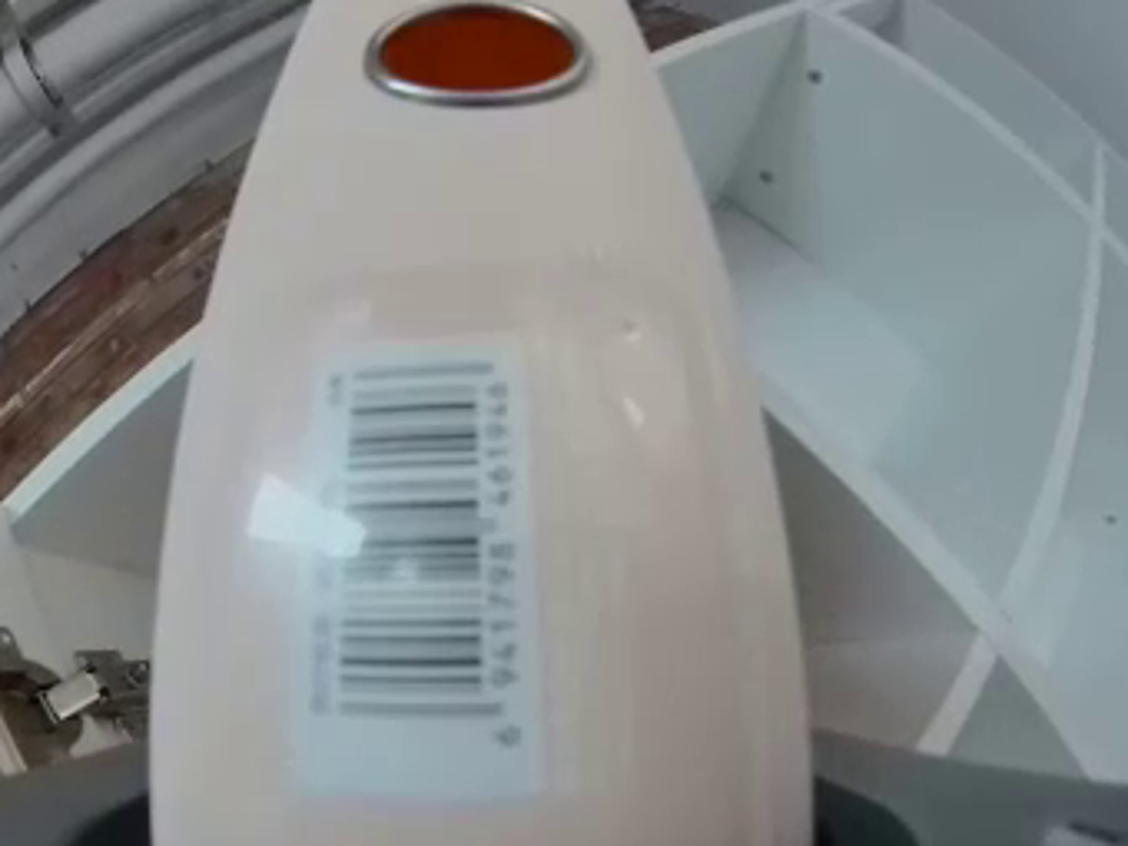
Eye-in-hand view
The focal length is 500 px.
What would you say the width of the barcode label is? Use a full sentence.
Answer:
The real width of the barcode label is roughly 3.3 cm.
